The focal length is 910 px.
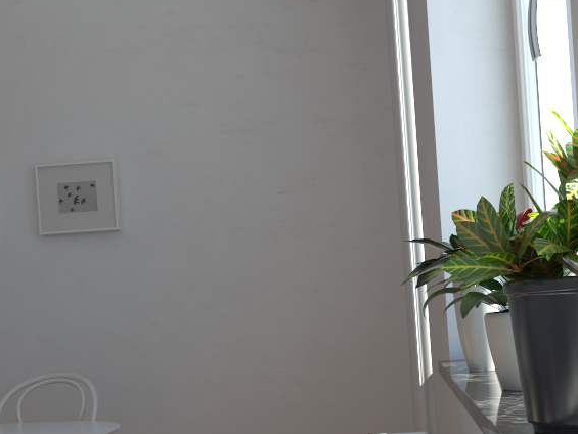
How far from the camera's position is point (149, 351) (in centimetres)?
354

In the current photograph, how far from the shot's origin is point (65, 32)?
3688 millimetres

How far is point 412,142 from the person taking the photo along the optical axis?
7.57ft

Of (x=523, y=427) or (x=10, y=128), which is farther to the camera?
(x=10, y=128)

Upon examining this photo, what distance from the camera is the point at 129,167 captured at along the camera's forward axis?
3616 mm

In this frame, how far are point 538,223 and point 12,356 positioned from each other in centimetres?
299

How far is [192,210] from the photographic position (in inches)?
141

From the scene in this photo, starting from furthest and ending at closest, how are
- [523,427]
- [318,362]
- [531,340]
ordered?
[318,362]
[523,427]
[531,340]

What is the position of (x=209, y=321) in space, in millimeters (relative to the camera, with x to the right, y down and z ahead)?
(-310, 409, 3527)

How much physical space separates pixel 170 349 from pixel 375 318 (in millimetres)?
811

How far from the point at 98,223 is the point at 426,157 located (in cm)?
137

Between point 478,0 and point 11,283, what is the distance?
2.16 metres

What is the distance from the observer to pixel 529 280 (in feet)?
3.36

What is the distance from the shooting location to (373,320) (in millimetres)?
3462

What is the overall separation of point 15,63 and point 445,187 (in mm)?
2047

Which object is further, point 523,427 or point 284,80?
point 284,80

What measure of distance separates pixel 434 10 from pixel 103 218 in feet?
5.48

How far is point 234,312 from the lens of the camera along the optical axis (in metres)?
3.52

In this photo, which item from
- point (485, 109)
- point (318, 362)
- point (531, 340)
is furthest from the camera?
point (318, 362)

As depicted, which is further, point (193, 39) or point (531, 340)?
point (193, 39)

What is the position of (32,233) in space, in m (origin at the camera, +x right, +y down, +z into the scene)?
(-1.01, 0.07, 3.63)

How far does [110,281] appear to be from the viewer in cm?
358

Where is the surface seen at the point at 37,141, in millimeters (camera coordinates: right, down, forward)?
(-987, -291, 3663)
